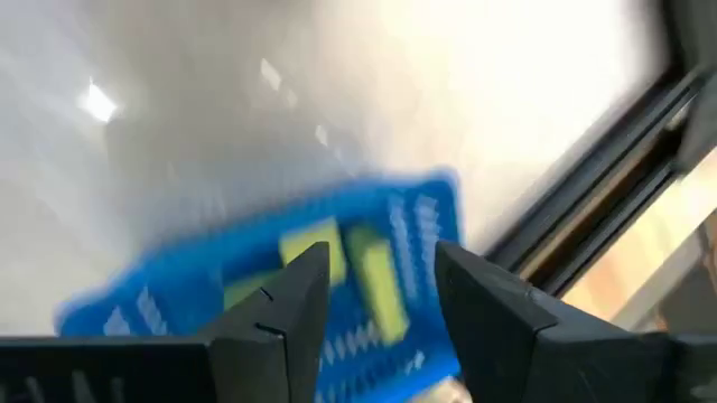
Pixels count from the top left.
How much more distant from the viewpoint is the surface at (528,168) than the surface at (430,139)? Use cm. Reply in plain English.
Approximately 3.5 centimeters.
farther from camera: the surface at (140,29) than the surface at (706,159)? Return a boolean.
False
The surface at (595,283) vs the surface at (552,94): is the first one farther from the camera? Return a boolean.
True
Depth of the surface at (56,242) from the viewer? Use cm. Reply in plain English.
Maybe 16.1 centimeters.
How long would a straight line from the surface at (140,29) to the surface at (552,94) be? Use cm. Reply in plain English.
Just about 23.8 centimeters.
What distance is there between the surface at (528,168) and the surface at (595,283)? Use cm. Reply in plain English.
About 14.6 centimeters, straight-line.
